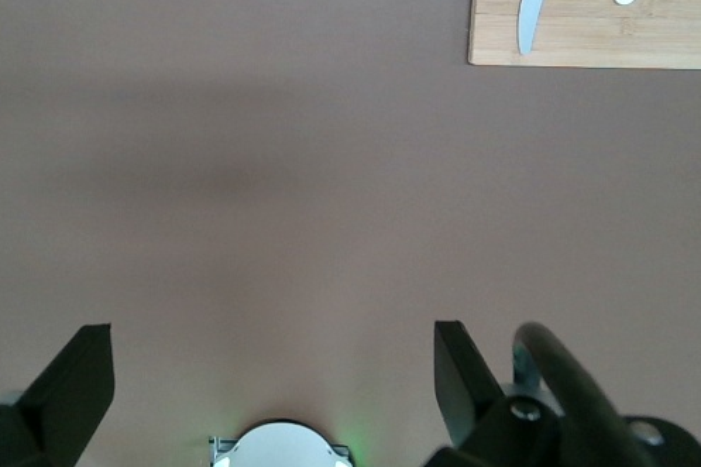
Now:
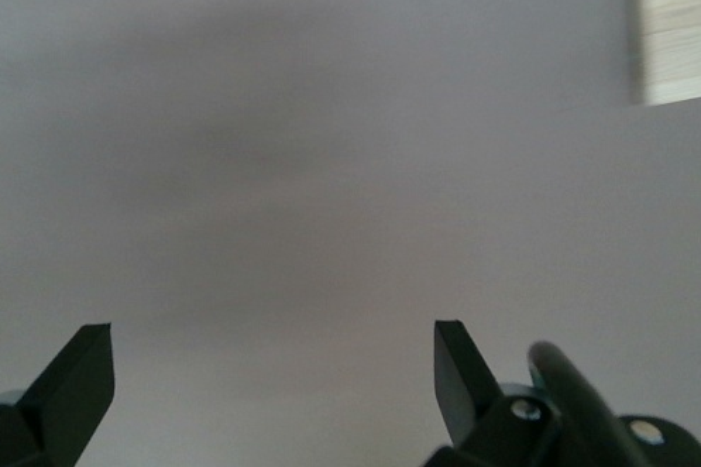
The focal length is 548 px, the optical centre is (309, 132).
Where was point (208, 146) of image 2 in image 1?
[165, 28]
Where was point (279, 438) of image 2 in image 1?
[165, 279]
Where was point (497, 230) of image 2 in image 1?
[357, 136]
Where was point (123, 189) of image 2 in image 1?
[94, 48]
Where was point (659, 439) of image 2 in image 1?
on the gripper
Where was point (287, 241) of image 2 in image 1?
[206, 114]
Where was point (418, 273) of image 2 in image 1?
[296, 158]
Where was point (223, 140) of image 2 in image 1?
[177, 26]
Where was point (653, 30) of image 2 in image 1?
[479, 12]
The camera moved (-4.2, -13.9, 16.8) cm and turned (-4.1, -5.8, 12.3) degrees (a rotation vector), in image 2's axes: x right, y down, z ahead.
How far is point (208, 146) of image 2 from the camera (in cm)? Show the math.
Match in image 1: (165, 28)
Lens distortion: small
Without the rotation = (165, 28) rotated by (4.1, 5.8, -12.3) degrees = (198, 17)
Parallax in y = 17 - 146 = -129 px
Pixels from centre = 17 - 132 = -115 px
Depth = (focal length * move down - pixels from centre * move ahead) / parallax = (548 * (-13.9) - (-115) * 16.8) / (-129) = (-7617.2 - (-1932)) / (-129) = -5685.2 / (-129) = 44.1 cm
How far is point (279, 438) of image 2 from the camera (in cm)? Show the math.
Match in image 1: (165, 279)
Lens distortion: small
Without the rotation = (165, 279) rotated by (4.1, 5.8, -12.3) degrees = (254, 256)
Parallax in y = 256 - 438 = -182 px
Pixels from centre = 256 - 132 = 124 px
Depth = (focal length * move down - pixels from centre * move ahead) / parallax = (548 * (-13.9) - 124 * 16.8) / (-182) = (-7617.2 - 2083.2) / (-182) = -9700.4 / (-182) = 53.3 cm
